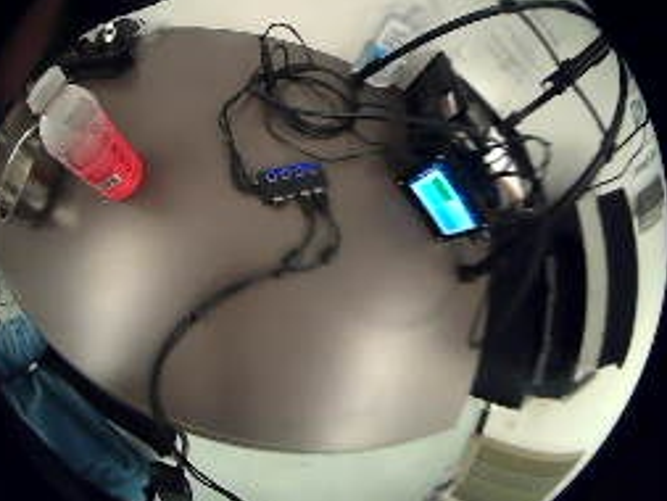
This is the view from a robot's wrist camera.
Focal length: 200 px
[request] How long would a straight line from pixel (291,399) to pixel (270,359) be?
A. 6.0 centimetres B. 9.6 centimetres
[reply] A
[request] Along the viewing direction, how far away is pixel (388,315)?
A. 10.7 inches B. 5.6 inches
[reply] A
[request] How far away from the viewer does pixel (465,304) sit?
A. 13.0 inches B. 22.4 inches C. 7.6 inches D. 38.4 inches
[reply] A
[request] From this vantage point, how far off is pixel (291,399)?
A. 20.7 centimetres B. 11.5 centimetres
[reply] A
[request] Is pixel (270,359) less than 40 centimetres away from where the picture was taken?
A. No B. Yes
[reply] B
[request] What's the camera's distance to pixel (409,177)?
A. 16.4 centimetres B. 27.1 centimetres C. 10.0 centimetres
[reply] B
